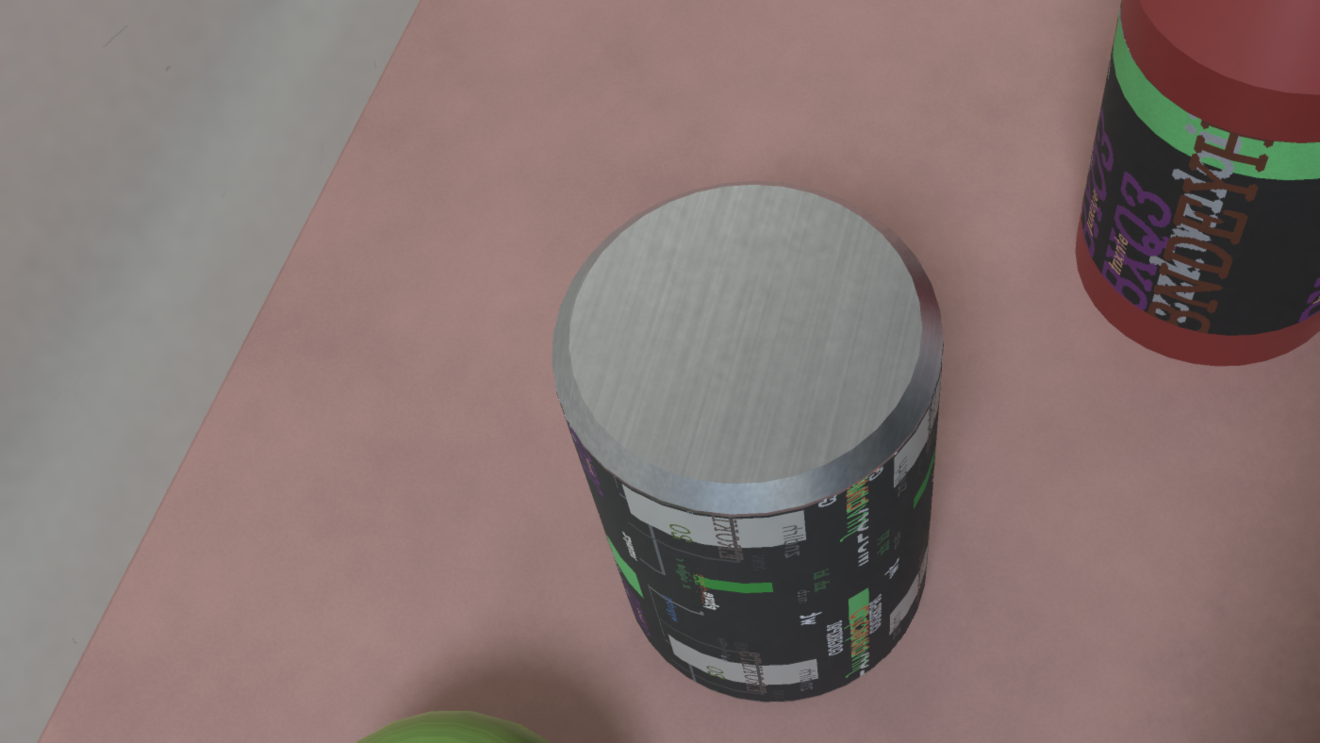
Of pixel (x=1073, y=225) and the can near (x=758, y=431), the lower depth value goes to the can near (x=758, y=431).
Pixel (x=754, y=173) is at a depth of 44.6 cm.
Weighing pixel (x=1232, y=142) against pixel (x=0, y=477) for camera distance, the nearer is pixel (x=1232, y=142).
